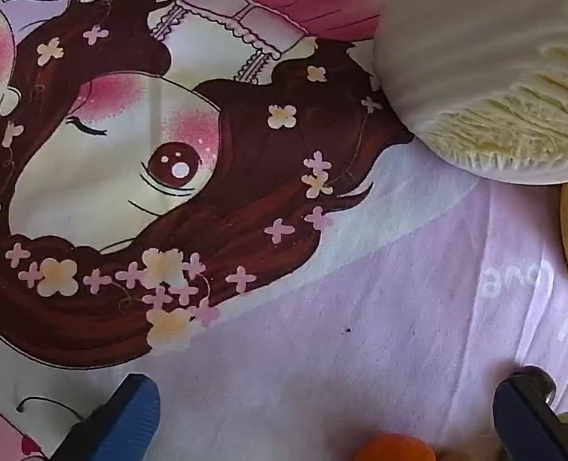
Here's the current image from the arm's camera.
how far away is pixel [108, 377] from the camera in this shot
Answer: Approximately 147 millimeters.
Which is the more distant of pixel [275, 58] and pixel [325, 423]?
Answer: Pixel [275, 58].
Range to pixel [257, 301]?
Answer: Approximately 167 millimeters.
Pixel [257, 301] and pixel [69, 279]: distance?
Answer: Approximately 77 millimeters.
If I drew a straight line from pixel [5, 199] to pixel [325, 423], how long would it be?
Answer: Approximately 163 millimeters.
